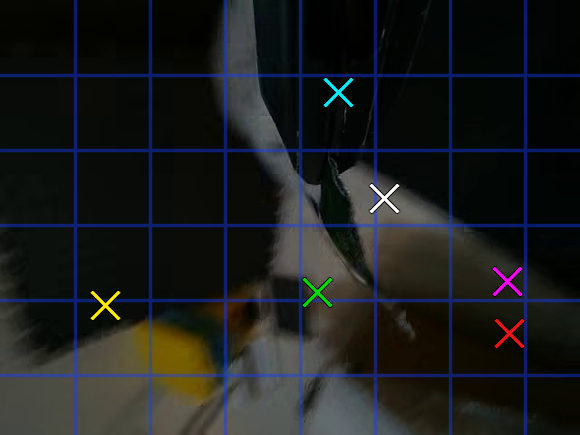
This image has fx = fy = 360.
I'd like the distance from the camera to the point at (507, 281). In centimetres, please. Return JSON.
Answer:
{"result_cm": 80}
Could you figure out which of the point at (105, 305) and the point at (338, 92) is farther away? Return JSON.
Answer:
{"result": "point at (105, 305)"}
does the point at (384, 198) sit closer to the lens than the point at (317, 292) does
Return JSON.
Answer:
{"result": true}
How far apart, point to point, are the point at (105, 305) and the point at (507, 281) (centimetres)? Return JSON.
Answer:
{"result_cm": 91}
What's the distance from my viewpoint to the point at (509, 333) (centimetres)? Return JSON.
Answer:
{"result_cm": 84}
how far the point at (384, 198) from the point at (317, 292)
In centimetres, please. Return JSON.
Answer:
{"result_cm": 33}
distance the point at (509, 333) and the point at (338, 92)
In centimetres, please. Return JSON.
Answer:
{"result_cm": 96}
